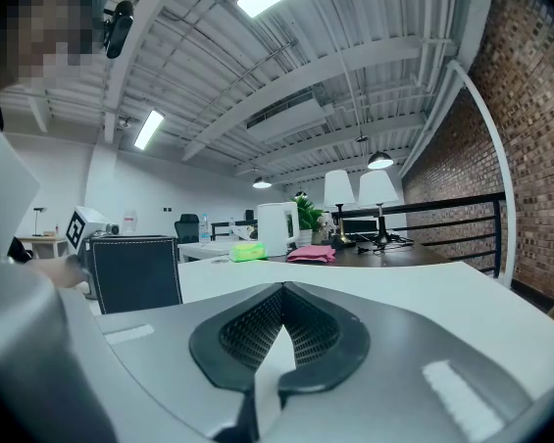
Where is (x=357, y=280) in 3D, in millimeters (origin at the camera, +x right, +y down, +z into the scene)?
(173, 132, 288)

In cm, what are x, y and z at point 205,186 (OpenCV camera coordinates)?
(-204.2, -96.6, 392.2)

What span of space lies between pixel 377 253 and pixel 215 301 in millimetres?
569

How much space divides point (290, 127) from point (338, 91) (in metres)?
1.095

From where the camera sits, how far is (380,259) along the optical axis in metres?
0.401

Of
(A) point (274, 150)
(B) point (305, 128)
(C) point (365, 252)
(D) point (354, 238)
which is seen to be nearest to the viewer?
(C) point (365, 252)

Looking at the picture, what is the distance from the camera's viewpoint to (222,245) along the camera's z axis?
992mm

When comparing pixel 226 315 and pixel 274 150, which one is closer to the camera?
pixel 226 315

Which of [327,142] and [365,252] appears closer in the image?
[365,252]

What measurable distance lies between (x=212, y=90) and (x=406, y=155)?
5.324 m

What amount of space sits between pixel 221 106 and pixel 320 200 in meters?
3.972

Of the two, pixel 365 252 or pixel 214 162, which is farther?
pixel 214 162

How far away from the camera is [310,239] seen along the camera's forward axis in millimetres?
757

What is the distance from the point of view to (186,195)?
352.0cm

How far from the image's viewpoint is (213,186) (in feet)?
13.463

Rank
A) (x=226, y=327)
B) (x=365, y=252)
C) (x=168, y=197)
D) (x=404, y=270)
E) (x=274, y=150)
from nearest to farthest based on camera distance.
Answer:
1. (x=226, y=327)
2. (x=404, y=270)
3. (x=365, y=252)
4. (x=168, y=197)
5. (x=274, y=150)

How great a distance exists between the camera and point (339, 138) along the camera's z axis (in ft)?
9.754

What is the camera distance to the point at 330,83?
5.585ft

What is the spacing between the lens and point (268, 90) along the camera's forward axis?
1.756 m

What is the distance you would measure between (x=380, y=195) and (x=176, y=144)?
4231 millimetres

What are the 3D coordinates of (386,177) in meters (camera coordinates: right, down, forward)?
(0.561, -0.217, 0.627)

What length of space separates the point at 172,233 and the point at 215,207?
139.9 centimetres

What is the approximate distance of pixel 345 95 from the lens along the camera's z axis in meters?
1.850
